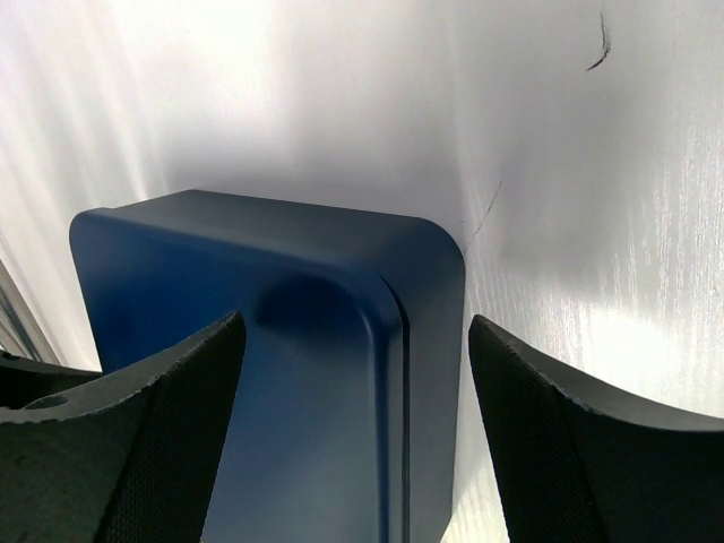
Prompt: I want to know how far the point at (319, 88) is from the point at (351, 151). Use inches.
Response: 1.1 inches.

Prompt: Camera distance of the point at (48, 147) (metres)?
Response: 0.324 metres.

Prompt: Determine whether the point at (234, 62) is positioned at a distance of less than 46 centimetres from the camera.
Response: Yes.

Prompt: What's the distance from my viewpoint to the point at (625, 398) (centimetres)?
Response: 8.1 centimetres.

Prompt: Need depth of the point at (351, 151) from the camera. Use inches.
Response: 7.4 inches.

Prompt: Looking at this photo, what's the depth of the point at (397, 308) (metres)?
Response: 0.135 metres.

